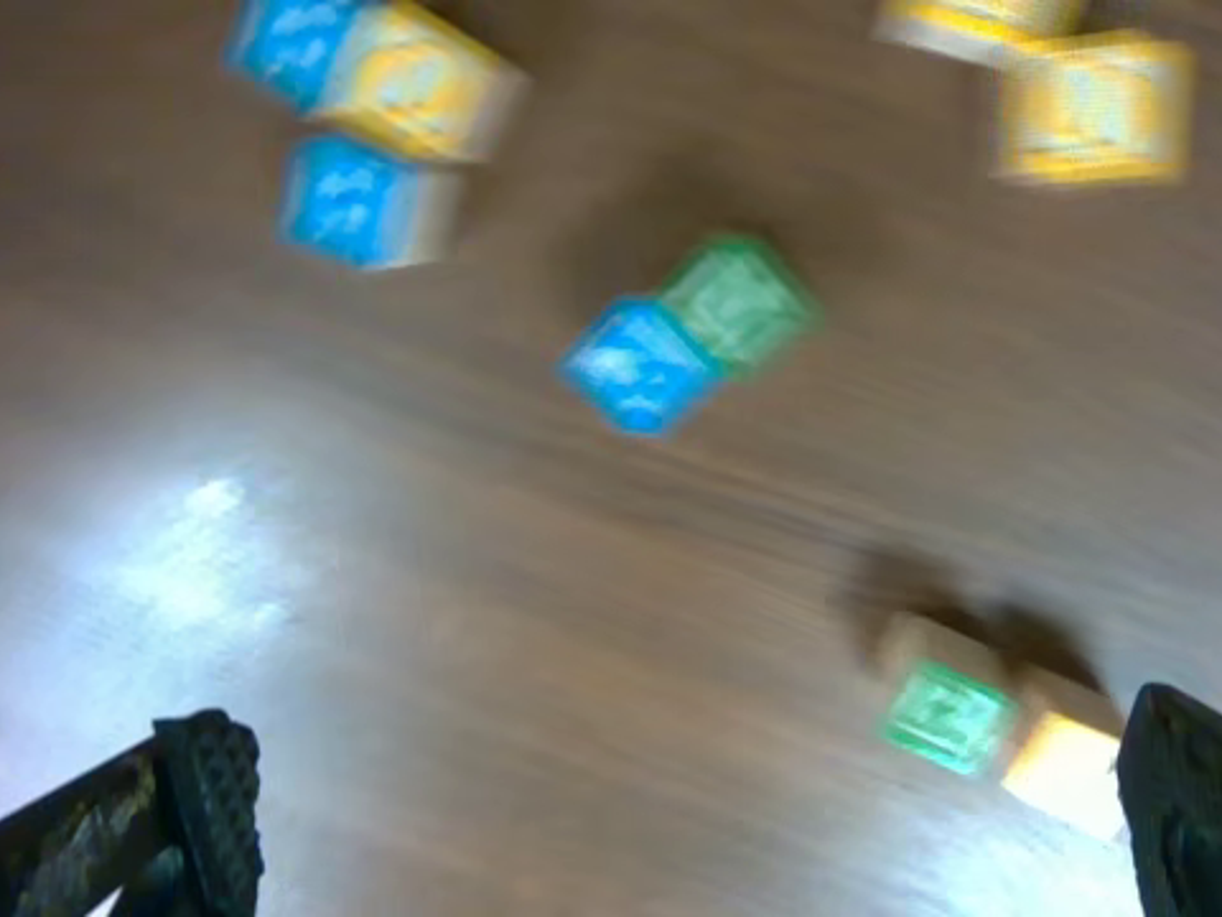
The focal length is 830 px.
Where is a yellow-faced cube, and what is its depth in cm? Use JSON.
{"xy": [421, 87], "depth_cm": 22.2}
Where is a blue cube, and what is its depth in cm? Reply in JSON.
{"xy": [642, 370], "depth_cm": 23.4}
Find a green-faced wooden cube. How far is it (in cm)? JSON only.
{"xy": [744, 306], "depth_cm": 22.5}
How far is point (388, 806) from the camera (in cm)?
33.0
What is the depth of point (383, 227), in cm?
23.5
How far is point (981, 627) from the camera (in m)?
0.27
